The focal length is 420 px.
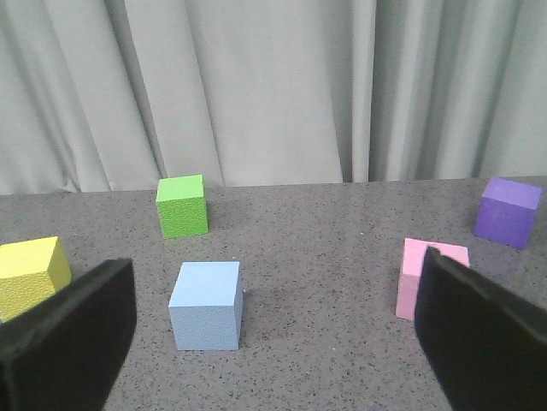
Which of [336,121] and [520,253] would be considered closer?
[520,253]

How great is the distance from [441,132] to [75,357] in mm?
686

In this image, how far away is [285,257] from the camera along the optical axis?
1.739 feet

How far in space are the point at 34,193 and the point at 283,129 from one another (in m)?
0.422

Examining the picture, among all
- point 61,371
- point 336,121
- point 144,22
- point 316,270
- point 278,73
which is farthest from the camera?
point 336,121

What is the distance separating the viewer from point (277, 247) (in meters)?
0.546

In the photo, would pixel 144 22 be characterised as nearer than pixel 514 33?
Yes

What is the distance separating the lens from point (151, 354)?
40.9 cm

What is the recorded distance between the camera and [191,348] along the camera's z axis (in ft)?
1.345

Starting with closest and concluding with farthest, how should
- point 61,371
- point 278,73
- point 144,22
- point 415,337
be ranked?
point 61,371 → point 415,337 → point 144,22 → point 278,73

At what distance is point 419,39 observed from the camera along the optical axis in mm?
593

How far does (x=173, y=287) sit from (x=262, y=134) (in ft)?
0.915

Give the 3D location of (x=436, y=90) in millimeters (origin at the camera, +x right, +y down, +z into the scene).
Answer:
(254, -150, 661)

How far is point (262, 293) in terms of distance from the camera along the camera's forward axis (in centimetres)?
47.6

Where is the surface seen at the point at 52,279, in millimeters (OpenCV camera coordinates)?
(-233, 98, 445)

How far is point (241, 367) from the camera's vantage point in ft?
1.289

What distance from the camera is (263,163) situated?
2.236 feet

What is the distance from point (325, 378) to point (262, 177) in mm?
371

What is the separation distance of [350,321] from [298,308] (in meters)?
0.056

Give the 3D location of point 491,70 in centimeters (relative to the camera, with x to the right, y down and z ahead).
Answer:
(32.0, -17.1, 62.5)

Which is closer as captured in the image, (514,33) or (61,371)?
(61,371)

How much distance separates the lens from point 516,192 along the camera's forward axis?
1.736ft

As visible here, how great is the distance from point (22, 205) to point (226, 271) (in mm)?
427
